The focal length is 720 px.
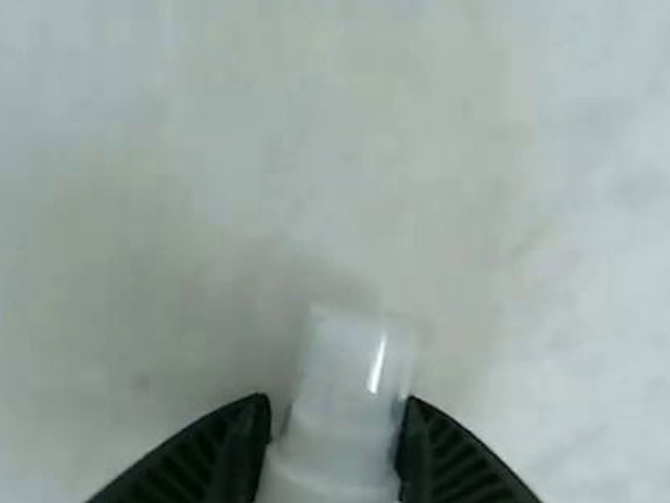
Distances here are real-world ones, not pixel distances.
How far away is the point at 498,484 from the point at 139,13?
88mm

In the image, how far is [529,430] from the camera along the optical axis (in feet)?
0.43

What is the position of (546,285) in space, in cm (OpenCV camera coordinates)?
(3.7, 0.6, 12.5)

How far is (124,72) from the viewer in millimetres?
113

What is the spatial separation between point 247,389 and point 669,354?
7.5 centimetres

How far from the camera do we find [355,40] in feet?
0.37

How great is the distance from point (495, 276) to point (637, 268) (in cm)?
2.4

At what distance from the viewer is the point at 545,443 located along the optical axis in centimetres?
13.2

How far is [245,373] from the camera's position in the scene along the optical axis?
0.414 ft

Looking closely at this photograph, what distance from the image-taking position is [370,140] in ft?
0.39

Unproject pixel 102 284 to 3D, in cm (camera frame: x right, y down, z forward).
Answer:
(-4.0, 0.6, 12.1)

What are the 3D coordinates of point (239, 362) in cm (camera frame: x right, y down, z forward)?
(-1.7, 2.0, 12.6)

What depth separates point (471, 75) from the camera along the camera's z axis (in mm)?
115

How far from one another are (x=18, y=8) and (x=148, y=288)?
0.154 ft

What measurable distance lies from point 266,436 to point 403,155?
5.3 centimetres

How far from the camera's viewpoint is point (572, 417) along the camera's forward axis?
13.1 cm

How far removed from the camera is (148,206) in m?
0.12

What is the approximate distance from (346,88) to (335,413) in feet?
0.17
